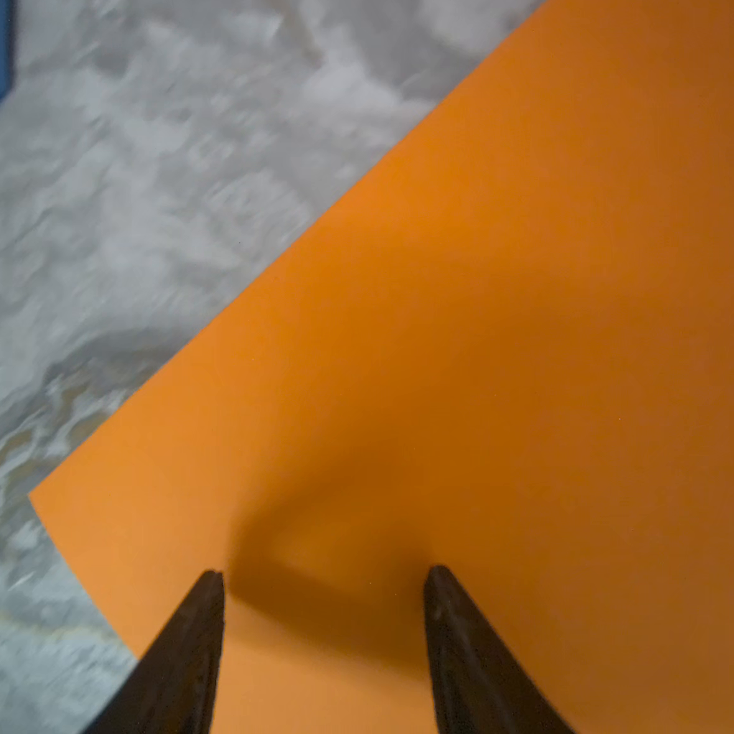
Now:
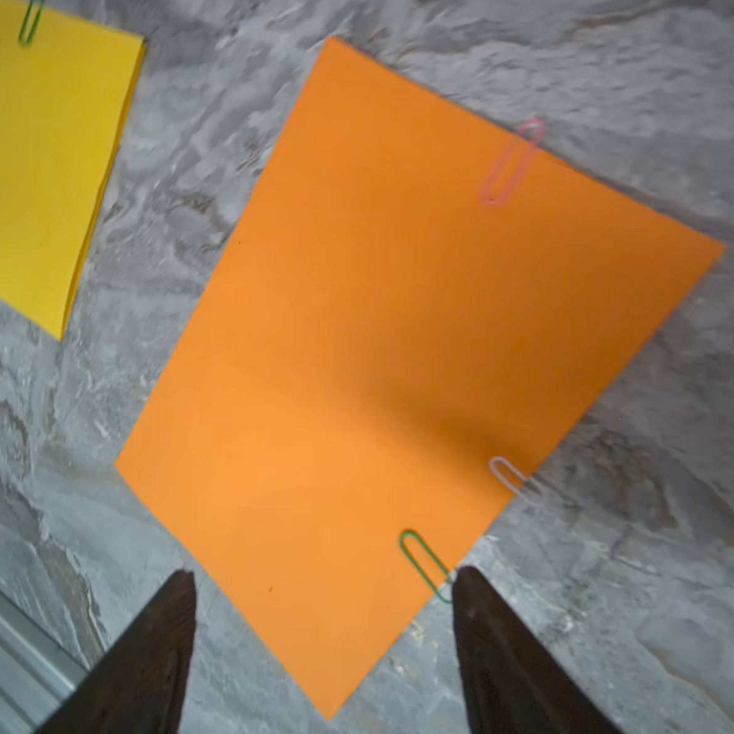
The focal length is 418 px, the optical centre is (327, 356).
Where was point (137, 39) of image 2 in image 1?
out of view
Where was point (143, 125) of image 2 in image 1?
out of view
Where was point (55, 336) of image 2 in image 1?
out of view
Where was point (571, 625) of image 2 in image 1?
out of view
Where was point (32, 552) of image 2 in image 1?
out of view
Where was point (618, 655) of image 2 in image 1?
out of view
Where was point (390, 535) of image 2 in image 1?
out of view
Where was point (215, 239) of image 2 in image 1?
out of view
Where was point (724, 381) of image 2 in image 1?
out of view
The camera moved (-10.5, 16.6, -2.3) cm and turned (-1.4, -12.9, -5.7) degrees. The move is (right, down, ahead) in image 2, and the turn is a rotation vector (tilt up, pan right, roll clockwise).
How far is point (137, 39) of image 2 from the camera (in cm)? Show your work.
Match in image 1: out of view, so can't triangulate
Depth: about 20.3 cm
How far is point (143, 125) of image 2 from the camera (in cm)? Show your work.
Match in image 1: out of view, so can't triangulate
Depth: about 20.4 cm
